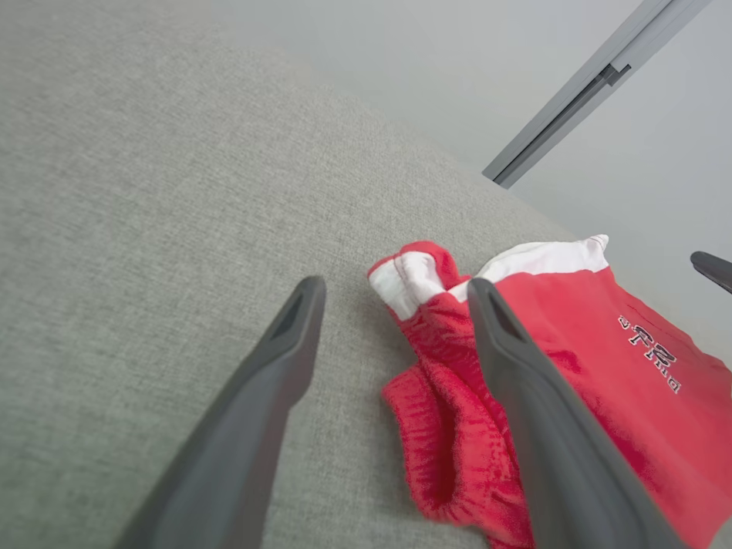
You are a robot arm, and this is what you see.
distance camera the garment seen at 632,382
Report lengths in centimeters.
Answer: 19.3cm.
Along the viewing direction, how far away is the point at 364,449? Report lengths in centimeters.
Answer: 13.6cm.
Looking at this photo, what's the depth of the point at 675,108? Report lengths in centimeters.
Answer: 50.9cm.
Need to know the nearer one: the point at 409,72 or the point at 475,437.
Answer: The point at 475,437.
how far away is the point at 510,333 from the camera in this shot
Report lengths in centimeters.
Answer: 8.3cm.
